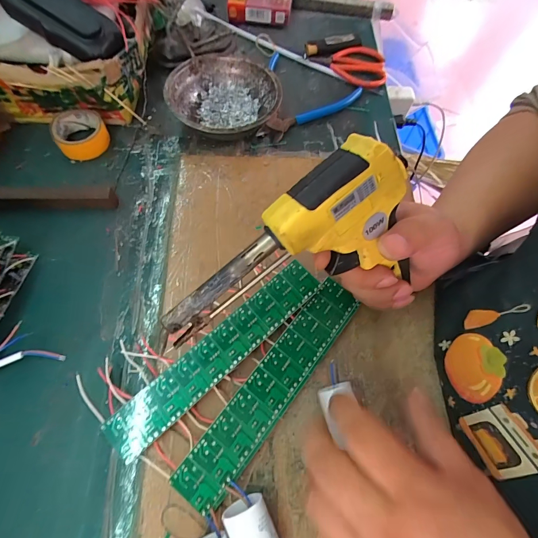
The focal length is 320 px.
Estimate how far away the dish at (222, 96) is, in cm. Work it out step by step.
Edges: (163, 96), (282, 96)
Physical size ≈ 13.8 cm
Size in pixels = 282 − 163 = 119 px
Depth = focal length × physical size / size in pixels = 320 × 13.8 / 119 = 37.1 cm
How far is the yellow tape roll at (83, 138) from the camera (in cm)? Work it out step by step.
Edges: (51, 135), (110, 135)
Physical size ≈ 6.6 cm
Size in pixels = 110 − 51 = 59 px
Depth = focal length × physical size / size in pixels = 320 × 6.6 / 59 = 35.8 cm
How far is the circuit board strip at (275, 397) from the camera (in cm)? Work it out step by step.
Edges: (348, 294), (187, 501)
Physical size ≈ 21.3 cm
Size in pixels = √((348 − 187)² + (501 − 294)²) = 262 px
Depth = focal length × physical size / size in pixels = 320 × 21.3 / 262 = 26.0 cm
